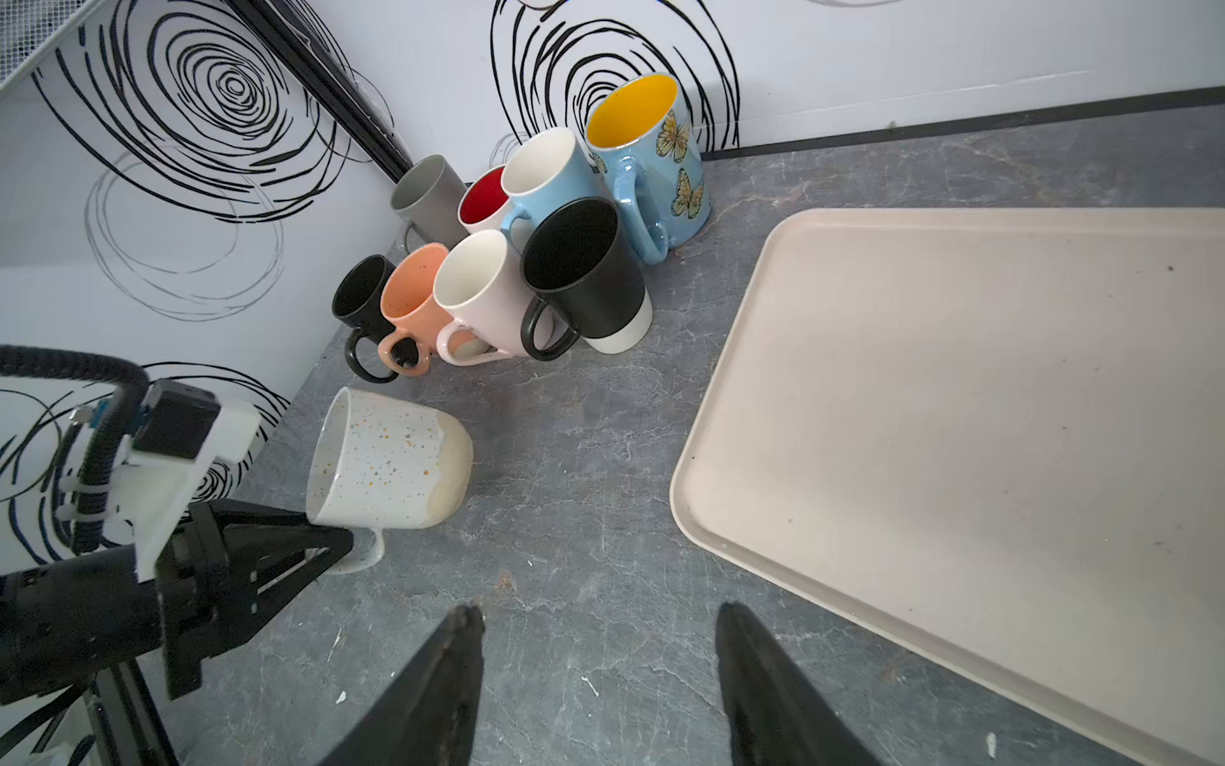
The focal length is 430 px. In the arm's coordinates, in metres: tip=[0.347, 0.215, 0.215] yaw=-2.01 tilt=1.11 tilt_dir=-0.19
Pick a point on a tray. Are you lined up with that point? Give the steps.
Tray: pixel (954, 453)
Where the gripper would land if it went straight down: (747, 658)
Offset right in the picture ≈ 0.136 m
Offset up in the picture ≈ 0.092 m
Picture right, in the arm's axes = (cos(yaw), sin(yaw)) = (cos(-2.01), sin(-2.01)) = (-0.425, -0.905)
Picture up, in the arm's axes = (-sin(yaw), cos(yaw)) = (0.905, -0.425)
Move = offset right * picture right + offset up * picture up = 0.136 * (-0.425, -0.905) + 0.092 * (0.905, -0.425) = (0.025, -0.162) m
New position = tip + move = (0.347, 0.215) + (0.025, -0.162) = (0.372, 0.053) m
Distance to move = sqrt(0.025^2 + (-0.162)^2) = 0.164 m
Lined up (within 0.02 m)? 0.164 >= 0.02, so no
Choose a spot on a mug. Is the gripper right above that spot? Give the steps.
Mug: pixel (393, 450)
Where the gripper would land if it went straight down: (747, 658)
Offset right in the picture ≈ -0.189 m
Offset up in the picture ≈ 0.111 m
Picture right, in the arm's axes = (cos(yaw), sin(yaw)) = (cos(-2.01), sin(-2.01)) = (-0.425, -0.905)
Picture up, in the arm's axes = (-sin(yaw), cos(yaw)) = (0.905, -0.425)
Move = offset right * picture right + offset up * picture up = -0.189 * (-0.425, -0.905) + 0.111 * (0.905, -0.425) = (0.181, 0.124) m
New position = tip + move = (0.347, 0.215) + (0.181, 0.124) = (0.528, 0.339) m
Distance to move = sqrt(0.181^2 + 0.124^2) = 0.219 m
Lined up (within 0.02 m)? 0.219 >= 0.02, so no
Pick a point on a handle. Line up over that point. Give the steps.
Handle: pixel (538, 307)
Where the gripper would land if it went straight down: (747, 658)
Offset right in the picture ≈ -0.101 m
Offset up in the picture ≈ 0.217 m
Picture right, in the arm's axes = (cos(yaw), sin(yaw)) = (cos(-2.01), sin(-2.01)) = (-0.425, -0.905)
Picture up, in the arm's axes = (-sin(yaw), cos(yaw)) = (0.905, -0.425)
Move = offset right * picture right + offset up * picture up = -0.101 * (-0.425, -0.905) + 0.217 * (0.905, -0.425) = (0.239, -0.001) m
New position = tip + move = (0.347, 0.215) + (0.239, -0.001) = (0.586, 0.214) m
Distance to move = sqrt(0.239^2 + (-0.001)^2) = 0.239 m
Already lined up (within 0.02 m)? 0.239 >= 0.02, so no
